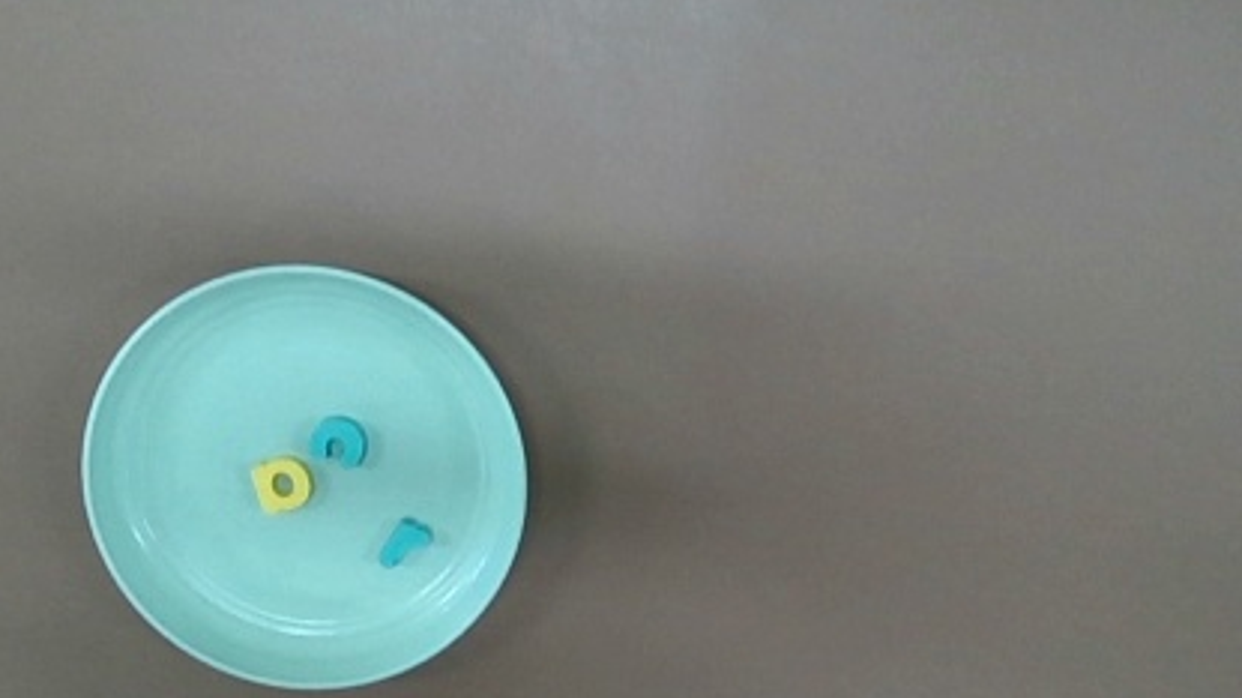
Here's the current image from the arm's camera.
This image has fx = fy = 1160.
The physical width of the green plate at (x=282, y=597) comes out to 0.195 metres.
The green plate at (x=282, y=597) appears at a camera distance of 0.545 metres.
